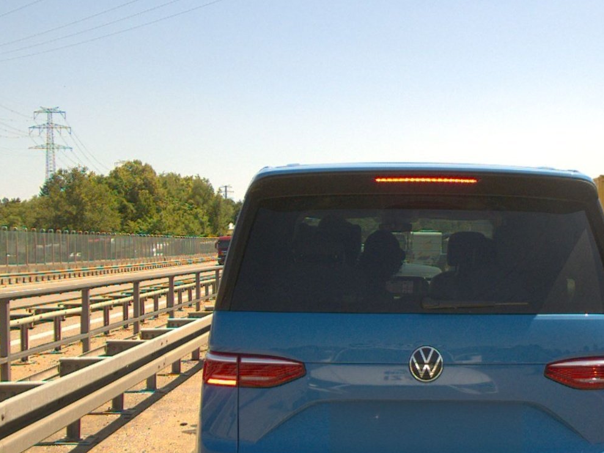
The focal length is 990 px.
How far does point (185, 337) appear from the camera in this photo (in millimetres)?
9822

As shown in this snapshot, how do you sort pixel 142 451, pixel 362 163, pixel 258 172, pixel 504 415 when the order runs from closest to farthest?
pixel 504 415 → pixel 258 172 → pixel 362 163 → pixel 142 451

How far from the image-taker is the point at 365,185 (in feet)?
12.7

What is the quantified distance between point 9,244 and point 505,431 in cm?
6744

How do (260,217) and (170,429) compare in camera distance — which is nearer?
(260,217)

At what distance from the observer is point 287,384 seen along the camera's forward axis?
3.80 metres

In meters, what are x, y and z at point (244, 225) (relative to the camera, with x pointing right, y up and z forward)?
(-0.23, 0.01, 3.97)

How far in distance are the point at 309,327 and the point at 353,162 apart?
2.96ft

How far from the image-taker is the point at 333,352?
3738 millimetres

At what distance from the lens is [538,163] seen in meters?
4.11

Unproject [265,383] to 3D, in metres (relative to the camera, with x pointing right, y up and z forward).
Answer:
(-0.14, -0.58, 3.80)

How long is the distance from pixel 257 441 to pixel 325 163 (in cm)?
120

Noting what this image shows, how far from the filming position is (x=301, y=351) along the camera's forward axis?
3.71m

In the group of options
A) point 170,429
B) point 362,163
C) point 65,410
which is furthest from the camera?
point 170,429

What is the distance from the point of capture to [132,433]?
25.8 feet

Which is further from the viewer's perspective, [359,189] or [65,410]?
[65,410]

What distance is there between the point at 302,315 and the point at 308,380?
0.77 feet

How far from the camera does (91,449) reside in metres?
7.36

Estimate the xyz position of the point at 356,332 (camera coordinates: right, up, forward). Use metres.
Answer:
(0.20, -0.38, 3.72)

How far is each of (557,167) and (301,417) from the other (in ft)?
4.73

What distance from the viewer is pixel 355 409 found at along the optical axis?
3.77 meters

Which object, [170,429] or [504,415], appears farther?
[170,429]

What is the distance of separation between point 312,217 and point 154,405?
18.6 feet
